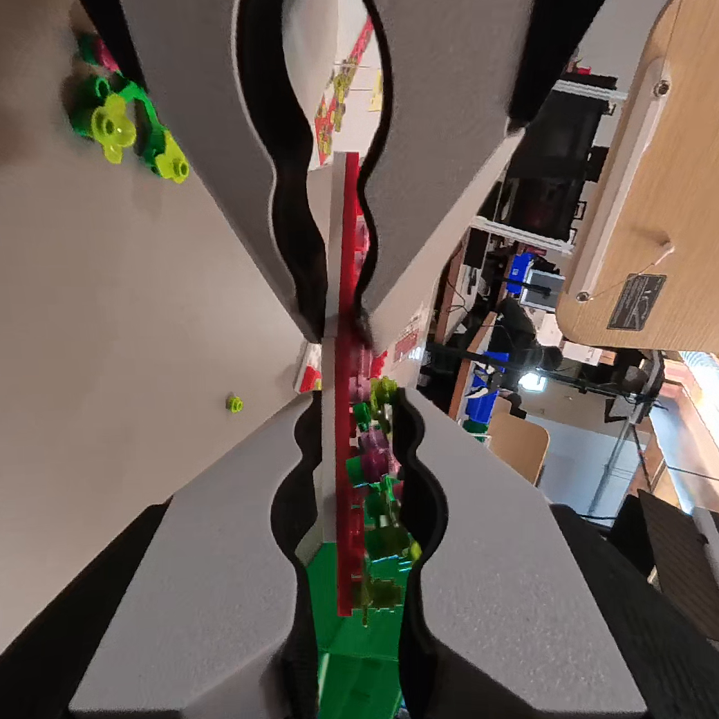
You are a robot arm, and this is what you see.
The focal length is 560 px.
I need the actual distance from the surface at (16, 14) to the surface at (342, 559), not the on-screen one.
approx. 13.3 cm

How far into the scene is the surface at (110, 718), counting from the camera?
approx. 5.8 cm

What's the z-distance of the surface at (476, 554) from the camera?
approx. 8.1 cm

